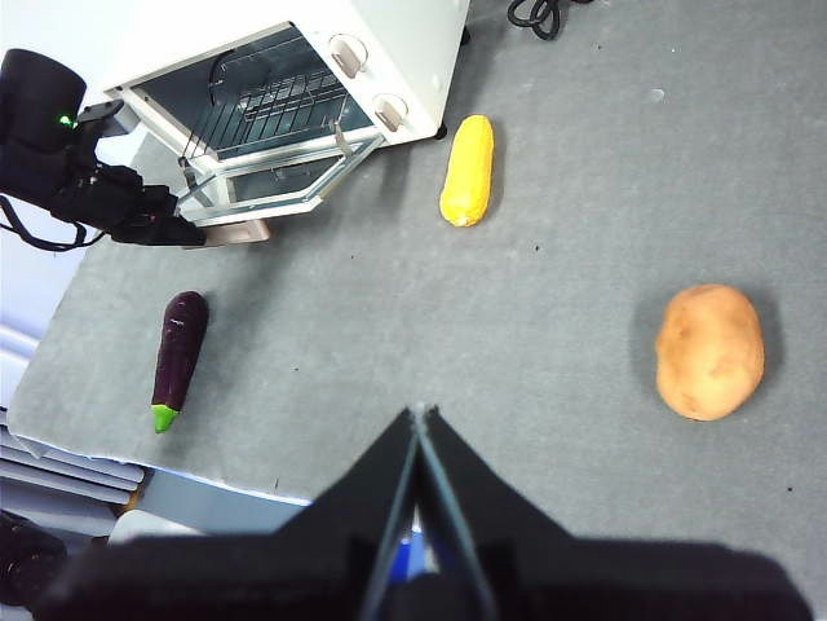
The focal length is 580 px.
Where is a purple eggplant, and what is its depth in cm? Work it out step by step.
Location: (178, 347)
Endpoints: (166, 430), (191, 291)
Size in the image = sqrt((191 - 166)**2 + (430 - 291)**2) = 141 px
True size ~ 16.3 cm
Depth = focal length * true size / size in the image = 580 * 16.3 / 141 = 67.0 cm
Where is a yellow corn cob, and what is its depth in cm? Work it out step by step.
Location: (465, 170)
Endpoints: (448, 165), (492, 175)
Size in the image = sqrt((492 - 448)**2 + (175 - 165)**2) = 45 px
True size ~ 4.5 cm
Depth = focal length * true size / size in the image = 580 * 4.5 / 45 = 58.0 cm
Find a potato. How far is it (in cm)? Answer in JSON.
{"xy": [710, 351], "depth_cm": 36.4}
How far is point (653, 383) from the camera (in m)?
0.431
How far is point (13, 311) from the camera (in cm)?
144.5
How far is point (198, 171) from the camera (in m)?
0.787
